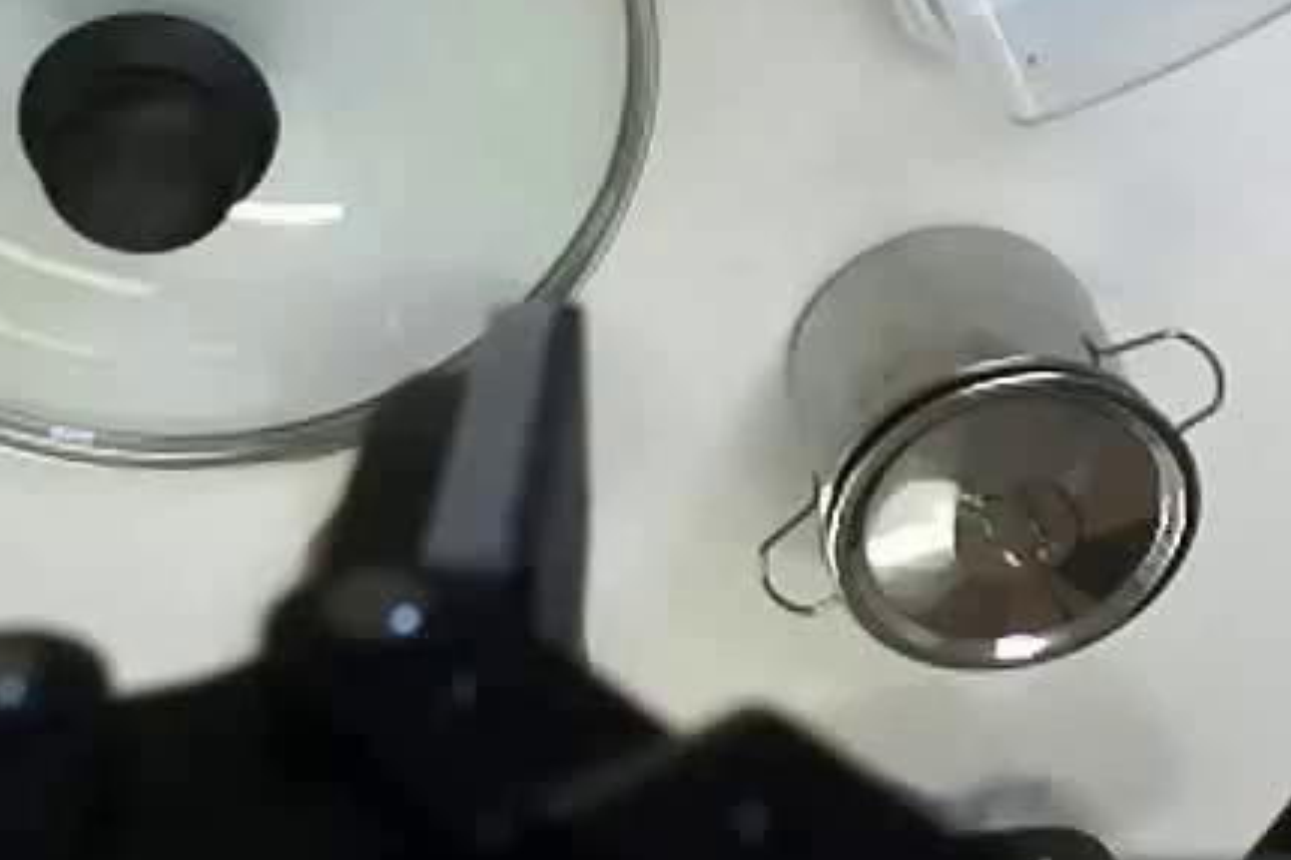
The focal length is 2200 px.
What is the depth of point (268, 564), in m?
0.62
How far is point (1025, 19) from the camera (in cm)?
49.0
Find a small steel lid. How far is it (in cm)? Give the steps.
Location: (1022, 489)
Opposite edges: (845, 592), (1185, 441)
Apparent size = √((1185 − 845)² + (592 − 441)²) = 372 px
True size ≈ 9.0 cm
Distance = focal length × true size / apparent size = 2200 × 9.0 / 372 = 53.2 cm
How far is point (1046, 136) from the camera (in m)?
0.57
